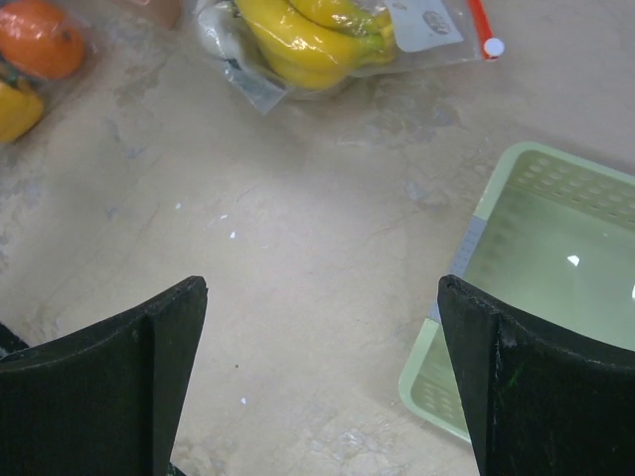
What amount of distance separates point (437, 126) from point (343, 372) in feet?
0.818

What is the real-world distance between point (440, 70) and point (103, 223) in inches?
15.42

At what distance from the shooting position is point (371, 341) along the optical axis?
36.3cm

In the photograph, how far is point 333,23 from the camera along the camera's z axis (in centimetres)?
31.9

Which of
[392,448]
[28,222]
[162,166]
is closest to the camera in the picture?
[392,448]

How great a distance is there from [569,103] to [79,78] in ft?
1.739

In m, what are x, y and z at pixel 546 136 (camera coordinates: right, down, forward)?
(0.207, -0.092, 0.348)

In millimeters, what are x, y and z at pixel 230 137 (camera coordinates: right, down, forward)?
(-92, -106, 415)

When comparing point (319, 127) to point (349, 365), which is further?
point (319, 127)

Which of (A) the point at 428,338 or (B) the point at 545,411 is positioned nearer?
(B) the point at 545,411

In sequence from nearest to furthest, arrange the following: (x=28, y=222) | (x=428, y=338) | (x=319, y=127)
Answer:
(x=428, y=338) < (x=319, y=127) < (x=28, y=222)

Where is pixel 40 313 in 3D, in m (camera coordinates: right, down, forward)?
(-0.316, 0.086, 0.444)

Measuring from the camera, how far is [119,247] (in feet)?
1.411

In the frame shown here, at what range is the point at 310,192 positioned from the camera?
1.279 ft

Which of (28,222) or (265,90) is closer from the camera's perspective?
(265,90)

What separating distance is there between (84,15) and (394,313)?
1.642ft

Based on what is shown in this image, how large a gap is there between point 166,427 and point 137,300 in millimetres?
342

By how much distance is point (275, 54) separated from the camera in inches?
12.99

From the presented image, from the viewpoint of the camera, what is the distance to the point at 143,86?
445mm

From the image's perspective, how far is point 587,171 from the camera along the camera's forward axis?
0.265m

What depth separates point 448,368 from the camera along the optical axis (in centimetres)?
34.5

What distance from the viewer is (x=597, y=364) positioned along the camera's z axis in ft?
0.214

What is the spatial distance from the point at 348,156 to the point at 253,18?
5.72 inches
